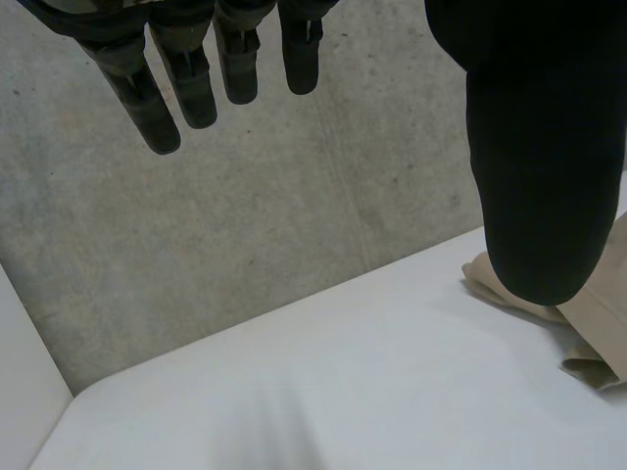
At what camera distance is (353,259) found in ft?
2.42

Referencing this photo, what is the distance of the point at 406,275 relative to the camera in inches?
26.60

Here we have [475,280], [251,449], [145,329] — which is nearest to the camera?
[251,449]

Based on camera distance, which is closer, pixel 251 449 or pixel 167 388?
pixel 251 449

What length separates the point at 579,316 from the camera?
35.4 cm

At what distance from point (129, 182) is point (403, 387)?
51.2 cm

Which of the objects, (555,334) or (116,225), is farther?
(116,225)

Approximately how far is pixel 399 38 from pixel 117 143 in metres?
0.52

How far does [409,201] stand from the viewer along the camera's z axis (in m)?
0.75

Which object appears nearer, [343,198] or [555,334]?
[555,334]

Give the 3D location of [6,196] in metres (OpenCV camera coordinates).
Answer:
(-0.470, -0.064, 0.581)

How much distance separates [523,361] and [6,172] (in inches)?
28.98

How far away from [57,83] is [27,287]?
1.054 feet

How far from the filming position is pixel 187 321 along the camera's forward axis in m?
0.68

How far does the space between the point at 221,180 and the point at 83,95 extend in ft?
0.79

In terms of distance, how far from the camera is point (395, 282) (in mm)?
662

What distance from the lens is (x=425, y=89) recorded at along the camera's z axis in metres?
0.72

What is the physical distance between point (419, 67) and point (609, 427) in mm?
623

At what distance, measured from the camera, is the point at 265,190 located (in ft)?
2.21

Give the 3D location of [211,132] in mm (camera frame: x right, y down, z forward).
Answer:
(-171, -175, 637)

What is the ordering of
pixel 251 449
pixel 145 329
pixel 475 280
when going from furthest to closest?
pixel 145 329
pixel 475 280
pixel 251 449

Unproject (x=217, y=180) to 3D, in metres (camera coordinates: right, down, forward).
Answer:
(-0.165, -0.098, 0.652)

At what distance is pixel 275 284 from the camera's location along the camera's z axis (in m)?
0.71
